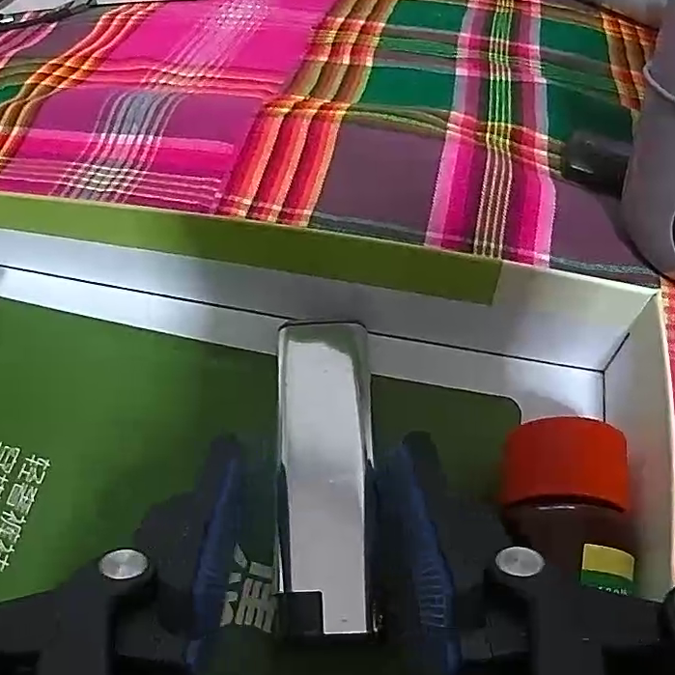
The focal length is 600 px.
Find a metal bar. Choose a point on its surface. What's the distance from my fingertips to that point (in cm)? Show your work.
Where the fingertips would meet: at (318, 465), depth ≈ 12.9 cm
Metal bar: at (323, 473), depth ≈ 12.2 cm
Ahead = object depth − fingertip depth = 12.2 − 12.9 = -0.7 cm
Right of the fingertips ≈ 0.1 cm
Down from the fingertips ≈ 0.0 cm
Straight-line distance = √(ahead² + right² + down²) = √((-0.7)² + 0.1² + 0.0²) = 0.7 cm
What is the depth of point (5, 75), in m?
0.259
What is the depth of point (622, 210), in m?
0.164
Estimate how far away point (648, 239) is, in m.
0.152
